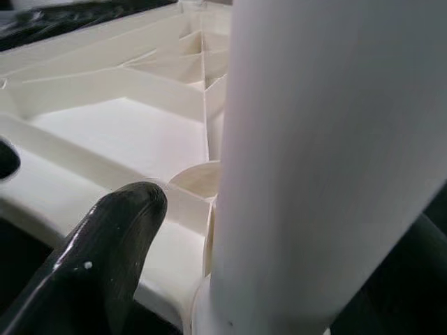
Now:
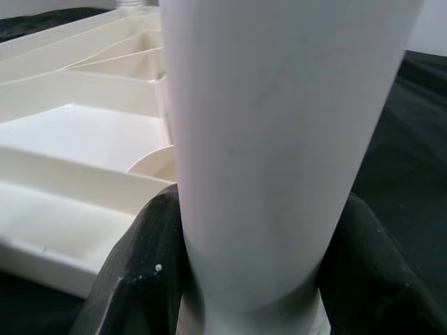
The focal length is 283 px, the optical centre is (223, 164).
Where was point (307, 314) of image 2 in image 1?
out of view
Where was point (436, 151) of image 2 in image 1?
out of view
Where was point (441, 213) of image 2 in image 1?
out of view
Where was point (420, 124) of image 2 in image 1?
out of view
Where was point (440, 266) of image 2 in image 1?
out of view
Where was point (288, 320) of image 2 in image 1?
out of view
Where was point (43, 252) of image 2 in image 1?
hidden
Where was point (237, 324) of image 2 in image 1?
out of view
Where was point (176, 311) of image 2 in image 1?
on the gripper
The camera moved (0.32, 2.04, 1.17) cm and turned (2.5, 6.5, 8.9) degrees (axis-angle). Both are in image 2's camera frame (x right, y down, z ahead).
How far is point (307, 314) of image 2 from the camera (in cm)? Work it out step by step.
In image 1: out of view, so can't triangulate
Depth by eye ≈ 7.0 cm
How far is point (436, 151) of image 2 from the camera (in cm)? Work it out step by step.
In image 1: out of view, so can't triangulate
Depth by eye ≈ 25.7 cm
